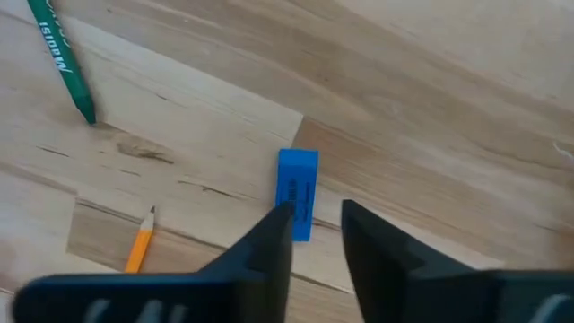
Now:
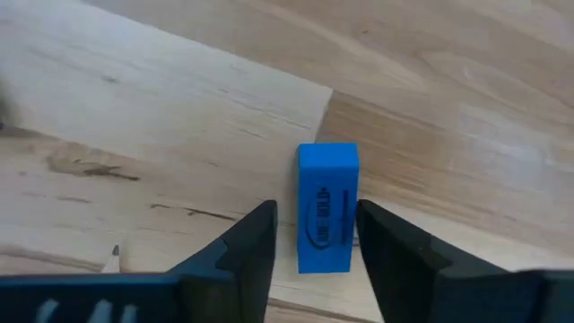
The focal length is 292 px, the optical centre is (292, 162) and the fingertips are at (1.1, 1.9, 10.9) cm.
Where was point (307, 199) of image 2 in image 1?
[282, 186]
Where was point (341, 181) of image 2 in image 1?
[305, 176]
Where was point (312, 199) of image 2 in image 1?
[285, 187]
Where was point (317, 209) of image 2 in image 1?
[289, 194]
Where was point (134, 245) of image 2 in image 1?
[165, 208]
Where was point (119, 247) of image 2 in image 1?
[155, 207]
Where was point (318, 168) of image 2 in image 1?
[289, 164]
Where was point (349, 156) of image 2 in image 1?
[310, 159]
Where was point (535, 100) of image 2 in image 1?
[443, 132]
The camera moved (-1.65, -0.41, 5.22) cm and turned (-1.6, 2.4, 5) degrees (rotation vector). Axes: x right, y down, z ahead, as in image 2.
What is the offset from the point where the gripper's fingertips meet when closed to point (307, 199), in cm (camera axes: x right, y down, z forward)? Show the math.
Match in image 1: (282, 186)
Lens distortion: small
Without the rotation = (282, 186) rotated by (1.6, -2.4, -5) degrees = (272, 179)
Parallax in x = 272 - 307 = -35 px
Pixels from centre = 272 - 292 = -20 px
Depth = (focal length × move right - pixels from centre × move ahead) / parallax = (292 × (-1.65) - (-20) × 5.22) / (-35) = (-481.8 - (-104.4)) / (-35) = -377.4 / (-35) = 10.8 cm
Right of the camera = (x - centre x) × depth / focal length = (307 - 292) × 10.8 / 292 = 0.6 cm
Down from the camera = (y - centre y) × depth / focal length = (199 - 162) × 10.8 / 292 = 1.4 cm
From the fingertips = (right, down, depth) - fingertips = (0.6, 1.4, 10.8) - (1.1, 1.9, 10.9) = (-0.5, -0.5, -0.1) cm
Between the fingers? yes
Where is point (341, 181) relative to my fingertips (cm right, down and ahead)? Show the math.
Match in image 1: (305, 176)
Lens distortion: small
Without the rotation = (305, 176) rotated by (1.6, -2.4, -5) degrees = (294, 167)
Parallax in x = 294 - 341 = -47 px
Pixels from centre = 294 - 292 = 2 px
Depth = (focal length × move right - pixels from centre × move ahead) / parallax = (292 × (-1.65) - 2 × 5.22) / (-47) = (-481.8 - 10.44) / (-47) = -492.24 / (-47) = 10.5 cm
Right of the camera = (x - centre x) × depth / focal length = (341 - 292) × 10.5 / 292 = 1.8 cm
Down from the camera = (y - centre y) × depth / focal length = (181 - 162) × 10.5 / 292 = 0.7 cm
From the fingertips = (right, down, depth) - fingertips = (1.8, 0.7, 10.5) - (1.1, 1.9, 10.9) = (0.7, -1.2, -0.4) cm
Between the fingers? maybe
